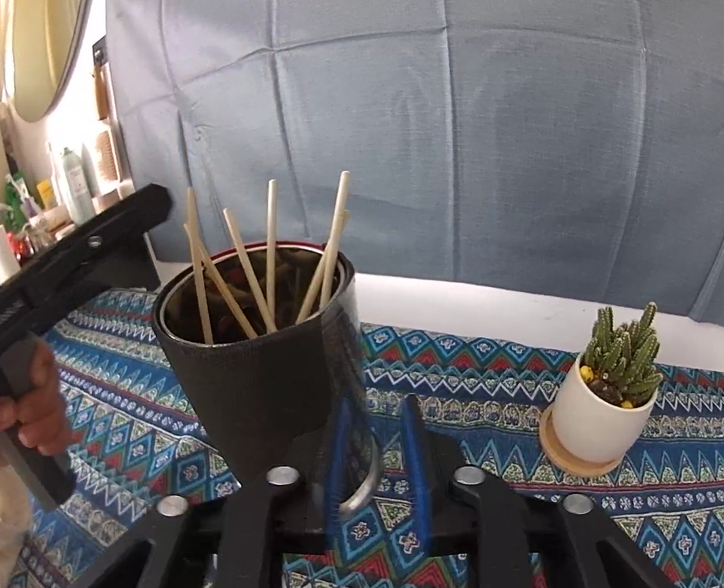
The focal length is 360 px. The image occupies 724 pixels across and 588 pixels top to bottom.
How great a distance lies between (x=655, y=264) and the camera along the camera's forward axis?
1.070ft

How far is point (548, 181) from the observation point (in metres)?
0.34

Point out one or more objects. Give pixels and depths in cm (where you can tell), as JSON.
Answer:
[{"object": "black-sleeved metal cup", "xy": [263, 373], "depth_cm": 14.1}, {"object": "patterned tablecloth", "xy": [681, 520]}, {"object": "grey cloth", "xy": [486, 131], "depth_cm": 33.7}, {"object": "white pot", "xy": [604, 414], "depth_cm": 18.9}]

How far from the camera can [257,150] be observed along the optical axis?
44.7cm

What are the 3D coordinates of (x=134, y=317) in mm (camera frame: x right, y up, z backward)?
(-343, -30, -470)

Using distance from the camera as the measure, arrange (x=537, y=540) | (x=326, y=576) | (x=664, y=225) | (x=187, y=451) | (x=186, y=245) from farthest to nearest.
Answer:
(x=186, y=245) → (x=664, y=225) → (x=187, y=451) → (x=326, y=576) → (x=537, y=540)

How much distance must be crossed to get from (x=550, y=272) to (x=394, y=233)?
0.642ft

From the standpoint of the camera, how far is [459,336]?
0.38 m

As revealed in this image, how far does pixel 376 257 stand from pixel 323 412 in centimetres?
32.5

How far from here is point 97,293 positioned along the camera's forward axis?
0.55 meters

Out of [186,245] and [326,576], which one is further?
[186,245]

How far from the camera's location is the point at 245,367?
0.14 m

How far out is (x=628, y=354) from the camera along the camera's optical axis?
0.19 metres

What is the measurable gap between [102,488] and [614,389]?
422mm

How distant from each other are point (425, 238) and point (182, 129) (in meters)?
0.40

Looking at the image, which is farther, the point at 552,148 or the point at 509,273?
the point at 509,273

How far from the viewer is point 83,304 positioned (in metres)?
0.52

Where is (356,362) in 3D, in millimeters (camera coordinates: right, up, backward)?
(-3, -34, -183)
